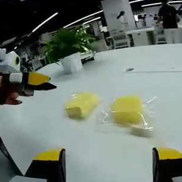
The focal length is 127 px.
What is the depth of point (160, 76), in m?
0.47
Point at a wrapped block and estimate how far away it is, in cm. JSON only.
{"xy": [126, 110], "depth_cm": 29.2}
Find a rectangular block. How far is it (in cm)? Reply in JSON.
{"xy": [81, 104], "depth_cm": 37.1}
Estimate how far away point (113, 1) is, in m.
4.55
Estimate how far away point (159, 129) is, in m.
0.26
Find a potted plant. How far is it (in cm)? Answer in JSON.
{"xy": [70, 49], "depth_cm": 76.8}
